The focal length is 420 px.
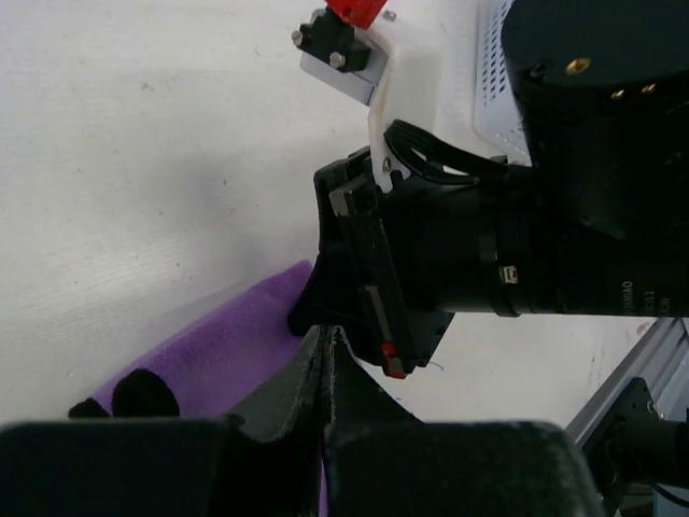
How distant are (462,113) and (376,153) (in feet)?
0.99

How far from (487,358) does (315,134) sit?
0.791 feet

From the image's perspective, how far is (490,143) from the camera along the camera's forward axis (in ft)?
1.45

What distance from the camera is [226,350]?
22.9cm

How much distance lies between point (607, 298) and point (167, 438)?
14.7 centimetres

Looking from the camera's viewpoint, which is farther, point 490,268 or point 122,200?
point 122,200

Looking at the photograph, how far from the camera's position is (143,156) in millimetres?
237

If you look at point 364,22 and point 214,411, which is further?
point 214,411

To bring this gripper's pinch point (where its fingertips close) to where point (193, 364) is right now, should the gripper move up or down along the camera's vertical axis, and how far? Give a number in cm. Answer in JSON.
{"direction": "down", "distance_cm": 2.8}

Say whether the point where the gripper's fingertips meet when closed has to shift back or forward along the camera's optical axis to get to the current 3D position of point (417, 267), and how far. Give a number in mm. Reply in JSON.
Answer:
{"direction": "forward", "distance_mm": 22}

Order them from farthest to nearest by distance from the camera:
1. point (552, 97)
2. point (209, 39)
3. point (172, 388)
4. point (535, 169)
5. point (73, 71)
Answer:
1. point (209, 39)
2. point (73, 71)
3. point (172, 388)
4. point (535, 169)
5. point (552, 97)

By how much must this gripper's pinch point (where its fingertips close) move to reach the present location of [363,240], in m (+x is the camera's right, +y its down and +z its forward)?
(0.013, -0.033, 0.017)

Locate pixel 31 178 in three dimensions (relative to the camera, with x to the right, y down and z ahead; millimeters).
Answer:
(-158, -41, 205)

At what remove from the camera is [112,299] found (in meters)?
0.21

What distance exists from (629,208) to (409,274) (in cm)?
8.5

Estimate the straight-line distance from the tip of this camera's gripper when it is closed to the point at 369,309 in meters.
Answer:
0.04

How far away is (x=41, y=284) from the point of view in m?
0.20

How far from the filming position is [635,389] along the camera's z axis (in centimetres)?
49.7

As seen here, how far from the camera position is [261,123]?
0.939 ft

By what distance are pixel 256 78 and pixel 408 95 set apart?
17.0 cm

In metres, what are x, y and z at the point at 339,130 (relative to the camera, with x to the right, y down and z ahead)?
(-0.009, -0.102, 0.325)

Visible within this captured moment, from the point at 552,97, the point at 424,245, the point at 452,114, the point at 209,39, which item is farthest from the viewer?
the point at 452,114

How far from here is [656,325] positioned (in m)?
0.59

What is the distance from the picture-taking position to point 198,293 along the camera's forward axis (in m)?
0.24

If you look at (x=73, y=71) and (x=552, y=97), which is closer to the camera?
(x=552, y=97)

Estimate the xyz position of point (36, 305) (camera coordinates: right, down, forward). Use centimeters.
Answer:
(-14.9, 2.0, 19.6)

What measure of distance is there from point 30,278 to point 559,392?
450 millimetres
